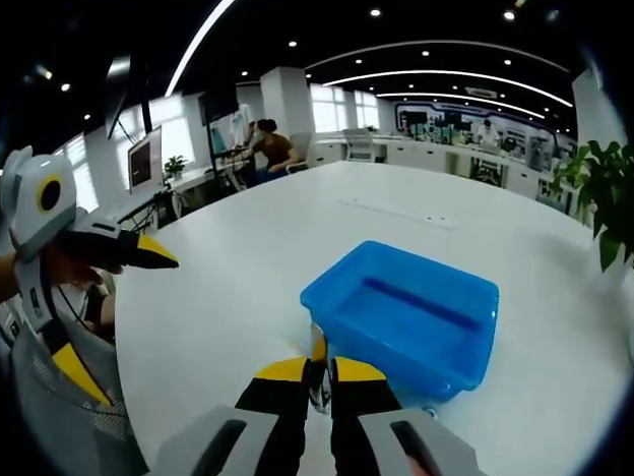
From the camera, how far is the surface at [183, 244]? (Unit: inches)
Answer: Somewhere near 17.3 in.
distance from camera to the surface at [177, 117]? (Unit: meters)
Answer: Depth: 2.838 m.
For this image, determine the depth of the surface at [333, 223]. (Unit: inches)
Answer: That's 17.0 in.
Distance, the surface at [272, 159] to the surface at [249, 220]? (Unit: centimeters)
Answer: They're about 165.9 cm apart.
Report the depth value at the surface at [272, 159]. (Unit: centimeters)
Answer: I'd say 197.2 cm.
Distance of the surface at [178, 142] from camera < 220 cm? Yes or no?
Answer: No.
